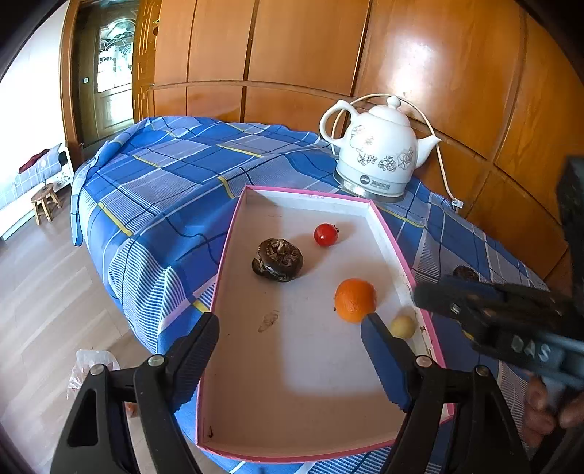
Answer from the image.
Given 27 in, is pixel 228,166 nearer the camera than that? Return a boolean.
true

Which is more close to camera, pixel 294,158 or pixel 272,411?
That's pixel 272,411.

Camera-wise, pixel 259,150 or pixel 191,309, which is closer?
It's pixel 191,309.

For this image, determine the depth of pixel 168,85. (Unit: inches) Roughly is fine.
It's 30 in away.

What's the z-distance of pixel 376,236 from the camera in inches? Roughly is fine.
It's about 11 in away.

